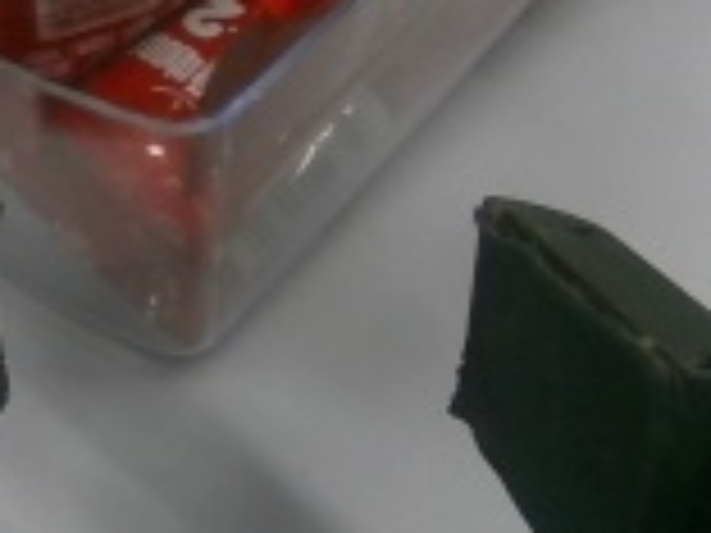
Of the pair the surface at column 553, row 20 and the surface at column 280, row 498, the one farther out is the surface at column 553, row 20.
The surface at column 61, row 234 has a depth from the camera of 0.11 m.
Measured from the camera, the surface at column 280, row 134 is 0.10 m away.
Along the camera's viewing axis, the surface at column 690, row 457 is 0.08 m out.
Out of the surface at column 243, row 375 and the surface at column 553, row 257, the one further from the camera is the surface at column 243, row 375.
